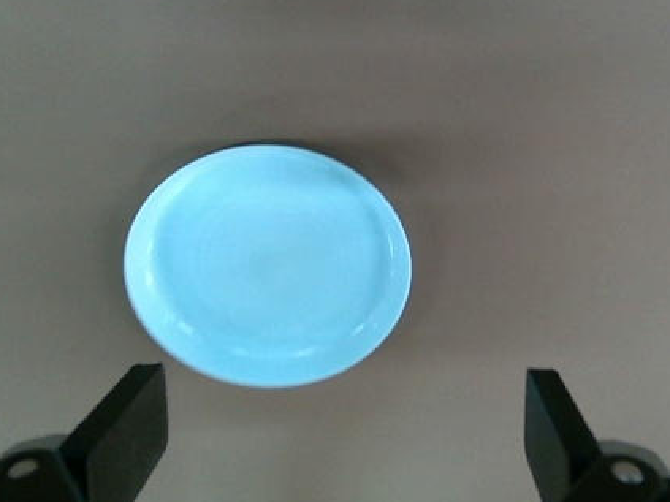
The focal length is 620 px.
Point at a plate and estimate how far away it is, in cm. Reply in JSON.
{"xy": [270, 265], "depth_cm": 41.8}
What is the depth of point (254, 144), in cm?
38.5
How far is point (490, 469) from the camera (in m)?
0.507
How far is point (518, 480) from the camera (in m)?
0.515
